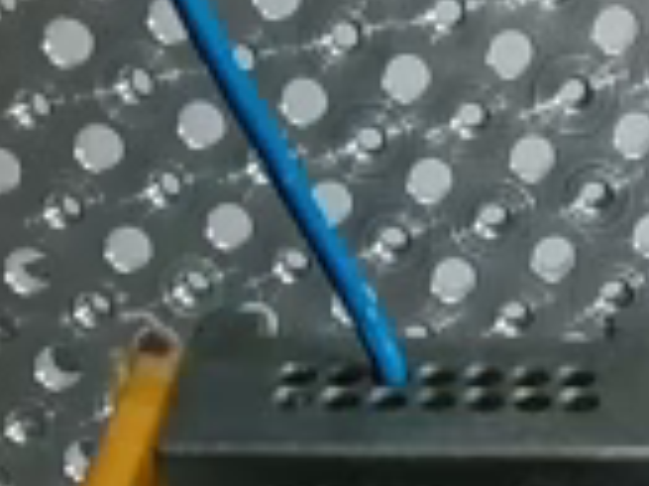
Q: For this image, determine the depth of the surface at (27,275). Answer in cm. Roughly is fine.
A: Looks like 29 centimeters.
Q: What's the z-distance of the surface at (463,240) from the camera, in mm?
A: Estimated at 284 millimeters.
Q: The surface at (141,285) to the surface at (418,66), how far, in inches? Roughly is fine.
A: Roughly 3 inches.
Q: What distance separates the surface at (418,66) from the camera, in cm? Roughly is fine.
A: Somewhere near 28 centimeters.
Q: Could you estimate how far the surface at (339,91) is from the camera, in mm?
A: Around 280 millimeters.
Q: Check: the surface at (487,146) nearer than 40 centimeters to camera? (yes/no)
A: yes
